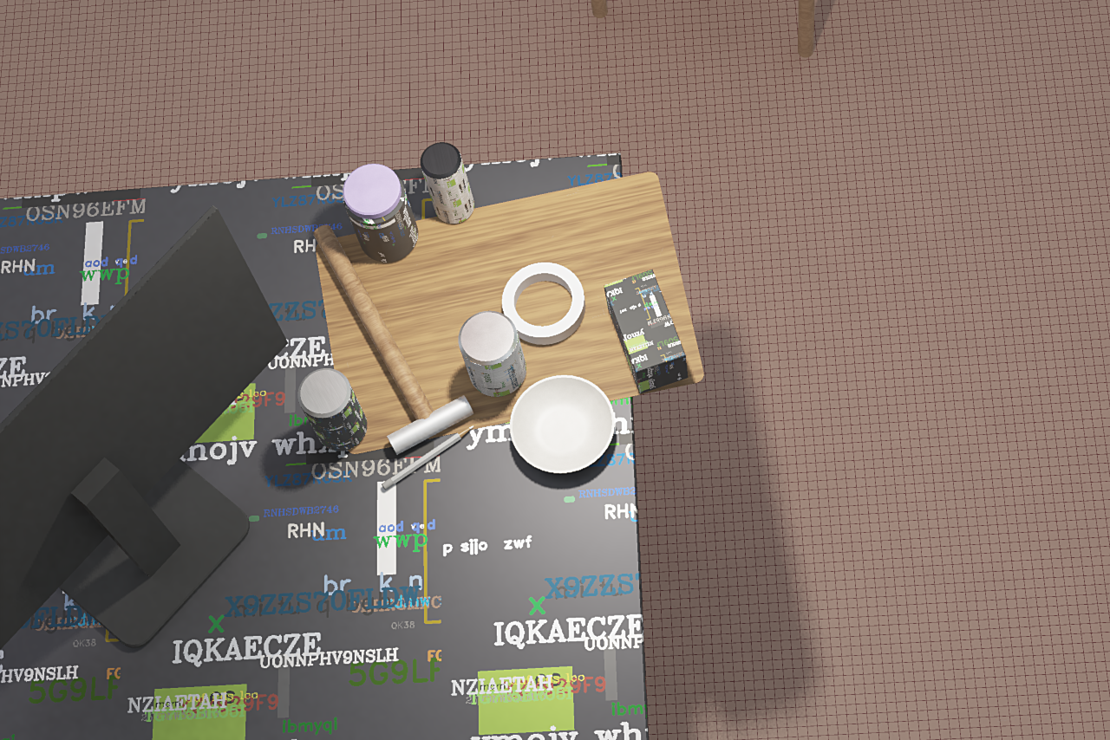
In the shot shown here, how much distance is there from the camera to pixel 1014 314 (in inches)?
139.98

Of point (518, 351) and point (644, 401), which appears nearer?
point (518, 351)

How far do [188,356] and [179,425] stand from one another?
4.77 inches

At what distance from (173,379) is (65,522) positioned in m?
0.207

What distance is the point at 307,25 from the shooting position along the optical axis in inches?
154.20

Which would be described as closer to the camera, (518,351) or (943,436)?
(518,351)

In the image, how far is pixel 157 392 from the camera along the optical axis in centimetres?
244.6

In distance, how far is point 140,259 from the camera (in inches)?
112.24

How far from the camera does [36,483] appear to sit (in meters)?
2.351

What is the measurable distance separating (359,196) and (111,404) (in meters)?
0.479

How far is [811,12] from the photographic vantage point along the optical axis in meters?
3.657

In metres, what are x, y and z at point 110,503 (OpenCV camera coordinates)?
(-0.512, 0.153, 2.457)

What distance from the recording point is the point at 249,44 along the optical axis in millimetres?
3913

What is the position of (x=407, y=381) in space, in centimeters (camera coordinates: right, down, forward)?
(-18.8, 1.5, 271.4)

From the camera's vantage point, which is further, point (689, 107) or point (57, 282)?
point (689, 107)

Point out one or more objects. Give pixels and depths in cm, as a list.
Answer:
- monitor [129,441]: 246.4 cm

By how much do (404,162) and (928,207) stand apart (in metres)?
0.919

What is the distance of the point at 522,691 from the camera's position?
8.425 ft
